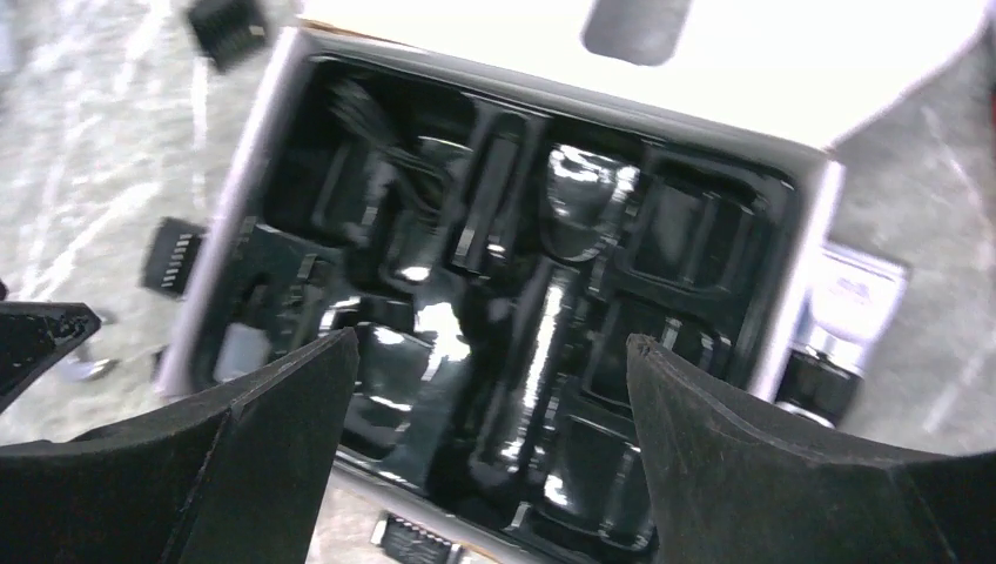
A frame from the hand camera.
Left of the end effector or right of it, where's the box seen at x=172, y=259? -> Left
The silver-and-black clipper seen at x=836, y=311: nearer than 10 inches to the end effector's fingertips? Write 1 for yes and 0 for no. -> 1
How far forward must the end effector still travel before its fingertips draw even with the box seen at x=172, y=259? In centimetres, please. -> 13.8 centimetres
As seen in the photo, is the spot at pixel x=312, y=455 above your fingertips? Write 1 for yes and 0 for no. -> 0
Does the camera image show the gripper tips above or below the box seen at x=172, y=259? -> Below
